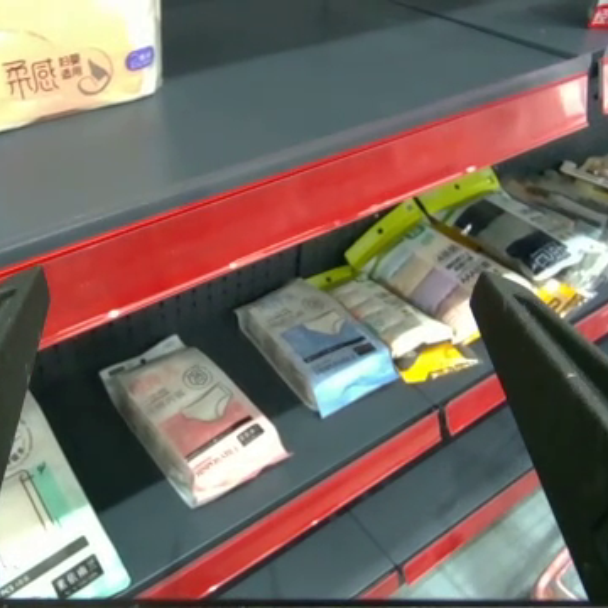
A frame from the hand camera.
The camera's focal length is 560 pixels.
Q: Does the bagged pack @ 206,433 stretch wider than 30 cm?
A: No.
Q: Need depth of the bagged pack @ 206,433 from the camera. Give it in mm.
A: That's 627 mm.
